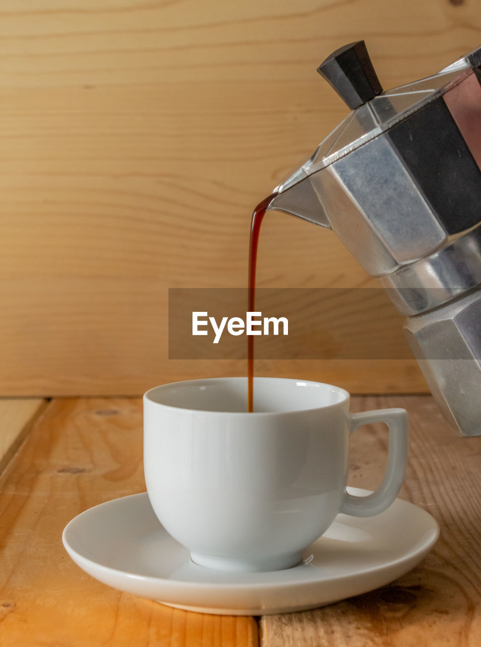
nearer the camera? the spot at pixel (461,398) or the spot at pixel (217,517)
spot at pixel (217,517)
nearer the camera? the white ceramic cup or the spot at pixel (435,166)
white ceramic cup
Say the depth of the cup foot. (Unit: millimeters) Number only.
413
